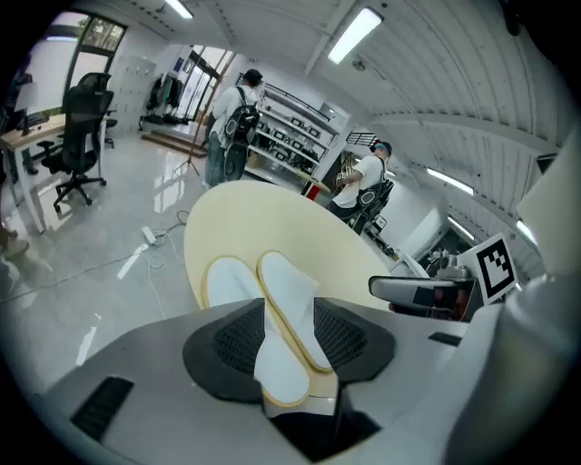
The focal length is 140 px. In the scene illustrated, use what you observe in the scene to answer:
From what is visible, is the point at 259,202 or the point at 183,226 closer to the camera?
the point at 259,202

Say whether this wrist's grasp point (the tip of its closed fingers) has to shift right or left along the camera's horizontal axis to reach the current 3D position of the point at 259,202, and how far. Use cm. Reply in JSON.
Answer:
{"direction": "left", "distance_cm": 14.4}

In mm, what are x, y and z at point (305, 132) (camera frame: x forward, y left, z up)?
(2573, -269, 2188)

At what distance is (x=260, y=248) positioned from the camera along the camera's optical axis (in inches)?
13.79

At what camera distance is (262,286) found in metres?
0.26

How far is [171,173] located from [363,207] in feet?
9.11

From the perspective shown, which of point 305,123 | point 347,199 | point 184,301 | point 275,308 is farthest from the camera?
point 305,123

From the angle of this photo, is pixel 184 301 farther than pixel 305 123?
No

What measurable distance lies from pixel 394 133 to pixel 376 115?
2.406 feet

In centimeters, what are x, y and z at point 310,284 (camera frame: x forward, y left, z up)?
(32.0, -4.1, -12.5)

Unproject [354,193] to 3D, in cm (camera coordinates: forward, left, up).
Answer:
(144.0, -69.2, 44.2)

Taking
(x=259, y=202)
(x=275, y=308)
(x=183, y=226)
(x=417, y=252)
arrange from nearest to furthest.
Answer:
(x=275, y=308)
(x=259, y=202)
(x=183, y=226)
(x=417, y=252)

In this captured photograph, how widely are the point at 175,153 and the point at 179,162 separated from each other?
550mm

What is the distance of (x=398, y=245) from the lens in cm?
427.8

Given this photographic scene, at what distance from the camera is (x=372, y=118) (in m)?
2.64

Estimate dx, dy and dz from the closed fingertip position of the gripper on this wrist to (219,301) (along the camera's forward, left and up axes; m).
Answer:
(0.080, 0.125, -0.055)

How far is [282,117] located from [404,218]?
5213mm

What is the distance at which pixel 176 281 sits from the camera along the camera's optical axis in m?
0.77

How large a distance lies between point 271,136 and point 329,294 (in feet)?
10.62

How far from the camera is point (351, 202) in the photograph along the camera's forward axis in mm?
1469

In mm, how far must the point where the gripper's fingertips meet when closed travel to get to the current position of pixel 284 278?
192

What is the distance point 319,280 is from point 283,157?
10.811 feet

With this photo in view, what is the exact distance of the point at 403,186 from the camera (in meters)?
4.65

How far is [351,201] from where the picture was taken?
1465mm

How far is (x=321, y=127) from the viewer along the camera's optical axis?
9.195 feet

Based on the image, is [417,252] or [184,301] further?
[417,252]

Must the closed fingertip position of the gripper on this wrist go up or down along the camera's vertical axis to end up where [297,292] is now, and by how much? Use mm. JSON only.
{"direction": "down", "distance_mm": 75}
